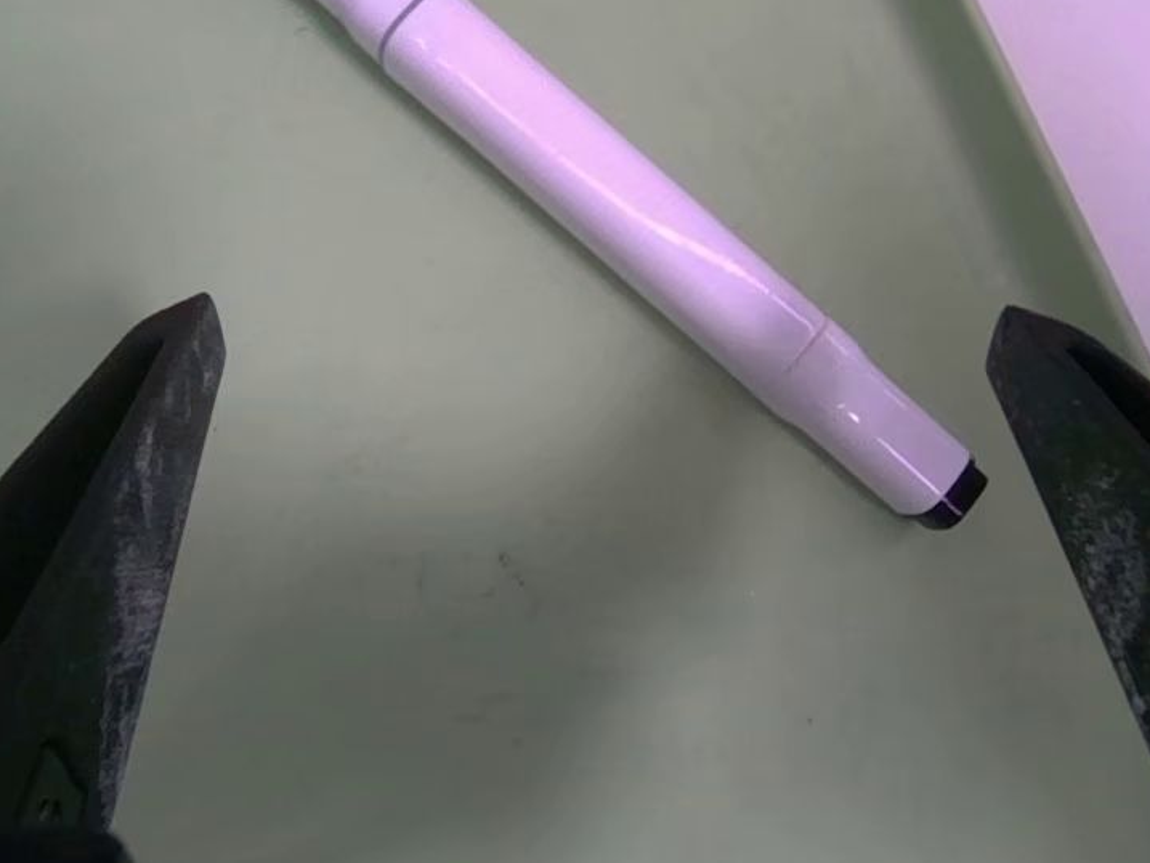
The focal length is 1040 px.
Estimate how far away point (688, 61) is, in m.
0.178
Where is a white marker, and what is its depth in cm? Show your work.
Location: (589, 174)
Opposite edges: (564, 229), (635, 148)
Size in the image = sqrt((635 - 564)**2 + (229 - 148)**2) = 108 px
Actual size ~ 1.6 cm
Depth = focal length * actual size / size in the image = 1040 * 1.6 / 108 = 15.4 cm
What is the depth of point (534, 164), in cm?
15.8
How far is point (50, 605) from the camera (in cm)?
7.5
